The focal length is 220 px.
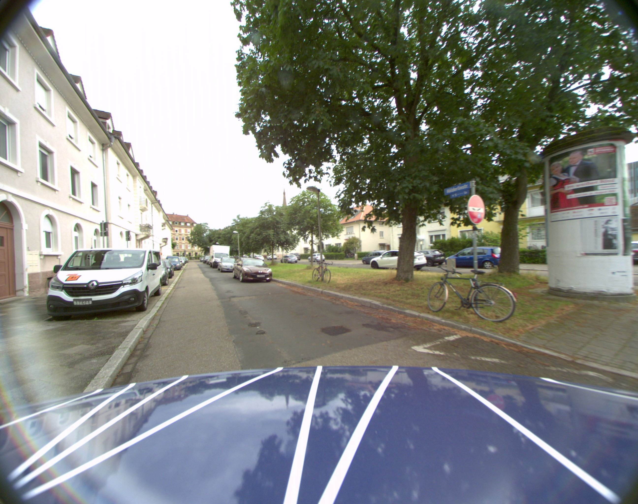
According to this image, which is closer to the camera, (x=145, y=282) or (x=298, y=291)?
(x=145, y=282)

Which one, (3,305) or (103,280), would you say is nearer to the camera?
(103,280)

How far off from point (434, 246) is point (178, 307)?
81.7 ft

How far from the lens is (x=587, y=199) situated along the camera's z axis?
5250 millimetres

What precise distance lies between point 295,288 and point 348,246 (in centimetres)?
2972

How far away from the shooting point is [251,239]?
86.5 ft

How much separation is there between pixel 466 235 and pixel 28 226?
31.2 m

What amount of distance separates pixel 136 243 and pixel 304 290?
935 inches

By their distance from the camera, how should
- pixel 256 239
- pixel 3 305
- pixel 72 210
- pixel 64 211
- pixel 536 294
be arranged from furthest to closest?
pixel 256 239 > pixel 72 210 > pixel 64 211 > pixel 3 305 > pixel 536 294

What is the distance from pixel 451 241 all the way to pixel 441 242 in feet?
2.76

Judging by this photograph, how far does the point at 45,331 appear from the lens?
16.9ft

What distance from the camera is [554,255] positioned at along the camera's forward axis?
5.86 meters

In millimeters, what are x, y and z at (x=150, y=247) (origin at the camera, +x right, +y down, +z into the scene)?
(-24048, -956, 31744)

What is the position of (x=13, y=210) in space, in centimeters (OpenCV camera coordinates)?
(-1081, -155, 790)

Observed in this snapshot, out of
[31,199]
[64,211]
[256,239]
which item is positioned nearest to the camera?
[31,199]

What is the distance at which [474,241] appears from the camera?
892 inches

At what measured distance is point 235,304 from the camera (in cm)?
764

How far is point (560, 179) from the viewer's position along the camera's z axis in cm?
565

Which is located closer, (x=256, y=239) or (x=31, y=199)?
(x=31, y=199)

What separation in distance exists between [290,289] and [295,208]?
25.7 ft

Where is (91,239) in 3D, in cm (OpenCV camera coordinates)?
(-1418, -96, 1388)

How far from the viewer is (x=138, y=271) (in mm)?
6549

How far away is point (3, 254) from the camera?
7.74 meters
